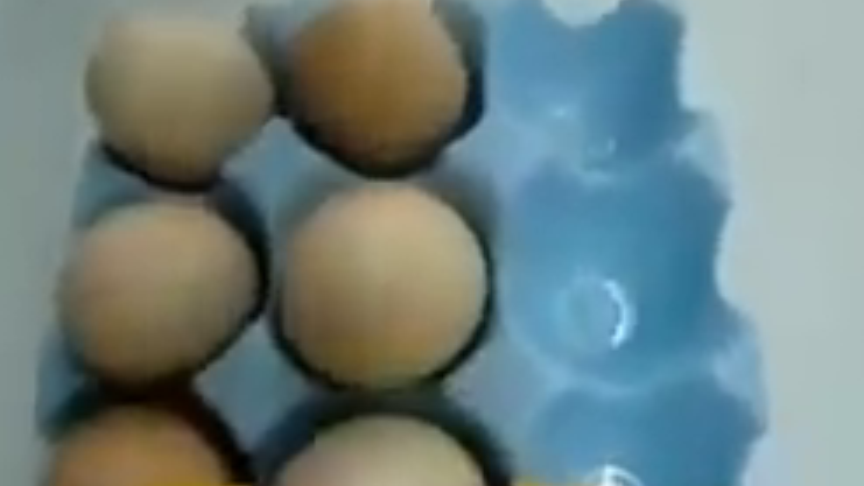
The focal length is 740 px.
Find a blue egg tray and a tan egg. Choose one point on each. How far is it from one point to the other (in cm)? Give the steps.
Blue egg tray: pixel (606, 379), depth ≈ 13.1 cm
Tan egg: pixel (383, 281), depth ≈ 12.4 cm
Difference across the image ≈ 4.8 cm
Depth difference = 13.1 - 12.4 = 0.7 cm
Total distance = √(difference across the image² + depth difference²) = √(4.8² + 0.7²) = 4.9 cm
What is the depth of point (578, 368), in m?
0.130
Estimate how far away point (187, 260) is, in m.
0.135
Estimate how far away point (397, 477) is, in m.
0.107
